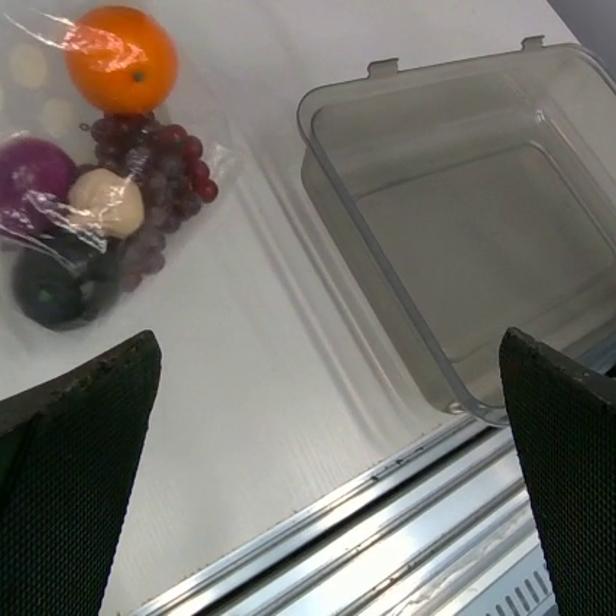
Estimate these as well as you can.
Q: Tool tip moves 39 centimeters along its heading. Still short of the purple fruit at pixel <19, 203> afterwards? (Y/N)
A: N
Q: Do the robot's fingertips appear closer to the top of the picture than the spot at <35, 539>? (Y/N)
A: Y.
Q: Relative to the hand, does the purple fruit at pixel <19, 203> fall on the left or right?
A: Left, as far as I can tell.
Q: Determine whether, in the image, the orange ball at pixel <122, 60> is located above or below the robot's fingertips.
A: In the image, the orange ball at pixel <122, 60> is above the robot's fingertips.
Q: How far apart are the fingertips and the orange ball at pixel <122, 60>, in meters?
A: Looks like 0.314 meters.
